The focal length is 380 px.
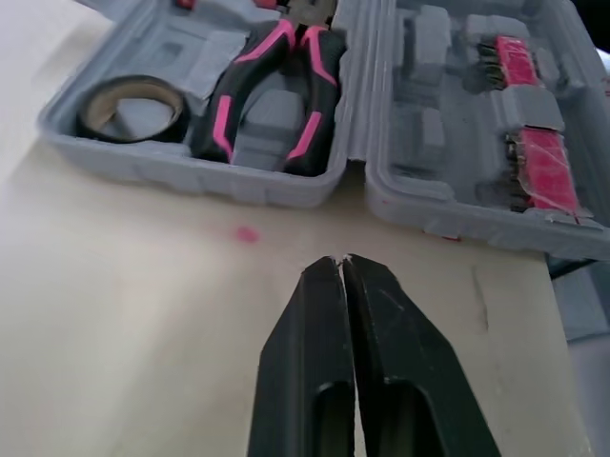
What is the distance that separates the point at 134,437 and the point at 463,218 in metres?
0.122

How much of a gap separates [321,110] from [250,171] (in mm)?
44

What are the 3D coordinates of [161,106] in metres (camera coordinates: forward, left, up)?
(0.158, 0.061, 0.051)

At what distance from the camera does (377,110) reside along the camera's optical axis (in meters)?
0.149

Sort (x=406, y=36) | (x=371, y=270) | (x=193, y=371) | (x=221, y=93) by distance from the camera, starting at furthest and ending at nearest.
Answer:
(x=406, y=36), (x=221, y=93), (x=193, y=371), (x=371, y=270)

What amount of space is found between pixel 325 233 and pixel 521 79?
12.8cm

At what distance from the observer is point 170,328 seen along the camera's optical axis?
4.64 inches

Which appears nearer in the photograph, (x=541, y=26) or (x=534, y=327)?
(x=534, y=327)

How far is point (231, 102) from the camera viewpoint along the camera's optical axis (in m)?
0.153

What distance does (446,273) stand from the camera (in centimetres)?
13.6

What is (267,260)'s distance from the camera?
13.3 cm

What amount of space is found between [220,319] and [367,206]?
0.229 feet

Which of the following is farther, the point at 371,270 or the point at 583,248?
the point at 583,248

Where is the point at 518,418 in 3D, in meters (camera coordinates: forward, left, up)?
(0.112, -0.064, -0.057)

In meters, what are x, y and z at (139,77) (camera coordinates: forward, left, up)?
(0.158, 0.070, 0.063)

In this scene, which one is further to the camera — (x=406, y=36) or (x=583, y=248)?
(x=406, y=36)

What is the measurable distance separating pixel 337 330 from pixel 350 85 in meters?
0.125

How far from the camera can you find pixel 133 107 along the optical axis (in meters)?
0.154

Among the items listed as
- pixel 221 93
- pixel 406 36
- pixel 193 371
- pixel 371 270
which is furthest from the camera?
pixel 406 36

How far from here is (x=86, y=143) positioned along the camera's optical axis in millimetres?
135

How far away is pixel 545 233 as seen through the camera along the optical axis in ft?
0.428

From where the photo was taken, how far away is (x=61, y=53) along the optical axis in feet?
0.619

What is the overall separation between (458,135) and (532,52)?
78mm
